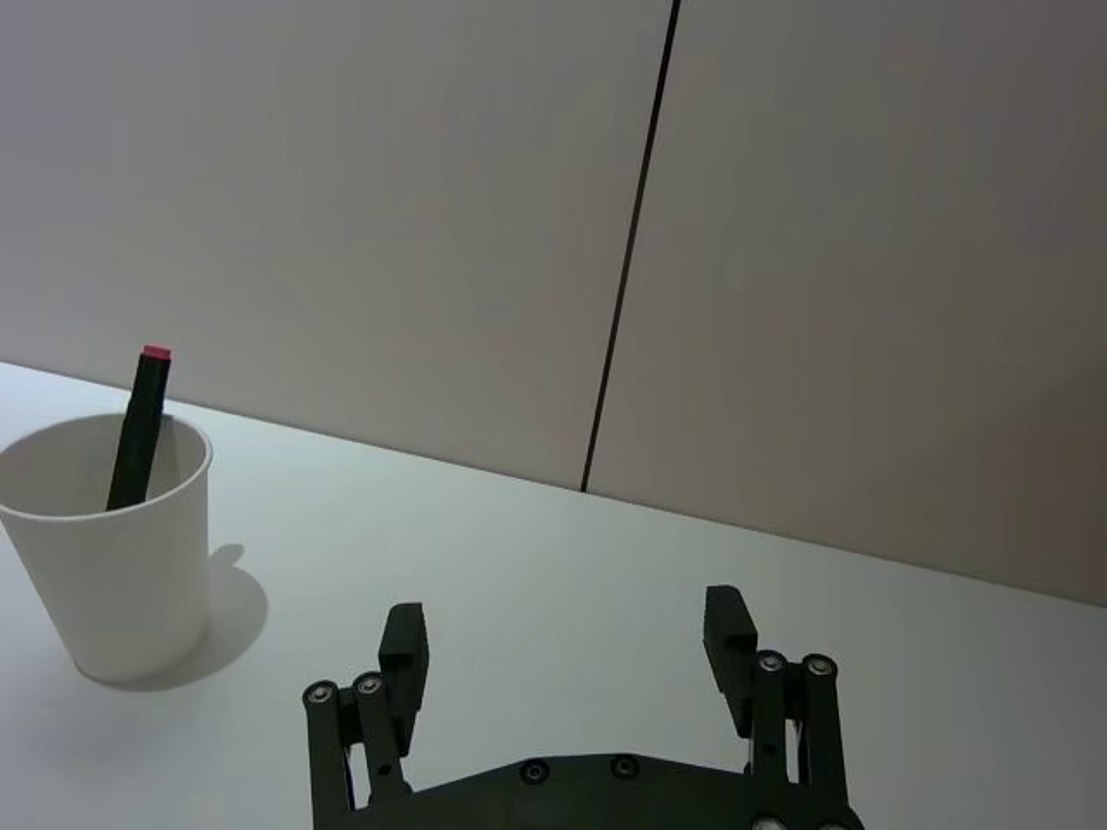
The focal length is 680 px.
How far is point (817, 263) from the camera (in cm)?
41.8
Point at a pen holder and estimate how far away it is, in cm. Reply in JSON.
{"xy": [121, 574], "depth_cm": 30.2}
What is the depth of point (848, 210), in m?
0.399
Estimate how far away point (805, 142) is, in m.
0.387
